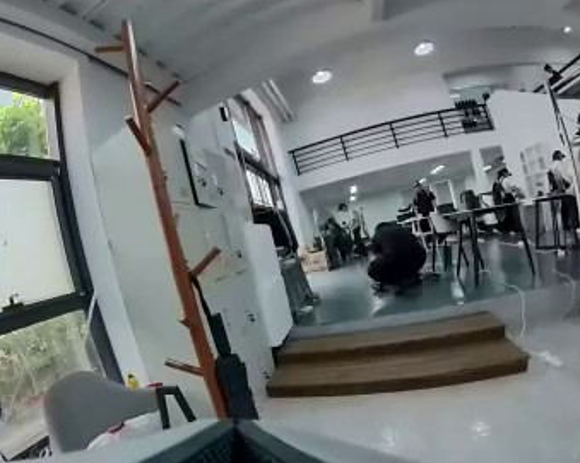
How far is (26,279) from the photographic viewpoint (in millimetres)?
917

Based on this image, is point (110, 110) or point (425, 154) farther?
point (425, 154)

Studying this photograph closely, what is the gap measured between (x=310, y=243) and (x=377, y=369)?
4234 mm

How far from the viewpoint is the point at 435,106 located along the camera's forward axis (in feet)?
18.096

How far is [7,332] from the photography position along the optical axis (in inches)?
28.50

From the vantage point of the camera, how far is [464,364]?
4.686 feet

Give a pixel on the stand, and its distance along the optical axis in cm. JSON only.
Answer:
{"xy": [171, 229], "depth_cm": 50.2}

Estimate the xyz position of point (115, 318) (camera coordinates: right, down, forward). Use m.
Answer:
(-0.991, 0.465, 1.202)

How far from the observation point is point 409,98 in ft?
18.484

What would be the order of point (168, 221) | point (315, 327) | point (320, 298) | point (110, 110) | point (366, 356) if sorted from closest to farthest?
1. point (168, 221)
2. point (110, 110)
3. point (366, 356)
4. point (315, 327)
5. point (320, 298)

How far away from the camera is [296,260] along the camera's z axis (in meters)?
3.281

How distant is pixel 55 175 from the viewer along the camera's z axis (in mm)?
1217

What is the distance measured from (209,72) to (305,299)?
8.813 feet

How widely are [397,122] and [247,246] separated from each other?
5249mm

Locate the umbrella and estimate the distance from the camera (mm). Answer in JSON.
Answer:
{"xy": [236, 383], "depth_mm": 486}

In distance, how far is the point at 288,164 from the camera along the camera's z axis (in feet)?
19.838

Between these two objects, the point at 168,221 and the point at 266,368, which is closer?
the point at 168,221

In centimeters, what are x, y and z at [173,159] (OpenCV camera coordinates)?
(-61.2, -41.3, 133.6)

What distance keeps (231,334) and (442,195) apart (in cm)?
588.6
